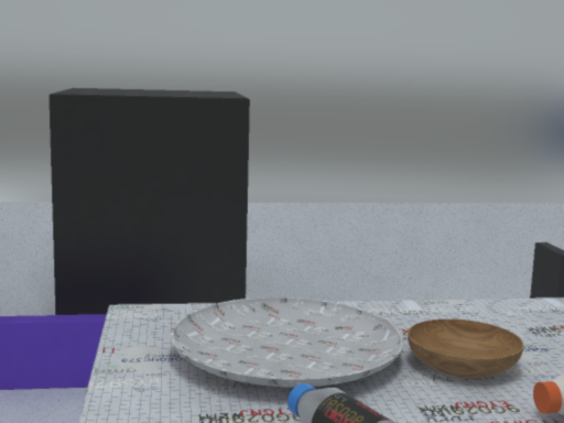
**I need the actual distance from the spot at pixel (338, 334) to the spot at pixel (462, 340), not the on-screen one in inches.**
6

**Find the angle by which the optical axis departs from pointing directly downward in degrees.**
79

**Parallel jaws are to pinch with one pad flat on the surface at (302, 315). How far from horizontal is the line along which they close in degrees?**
67

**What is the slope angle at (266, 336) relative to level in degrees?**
0

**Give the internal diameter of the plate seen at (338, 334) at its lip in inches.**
10

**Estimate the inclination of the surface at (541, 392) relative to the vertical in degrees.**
1

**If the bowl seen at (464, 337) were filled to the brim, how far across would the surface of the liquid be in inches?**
5

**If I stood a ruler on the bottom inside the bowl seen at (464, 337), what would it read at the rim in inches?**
1

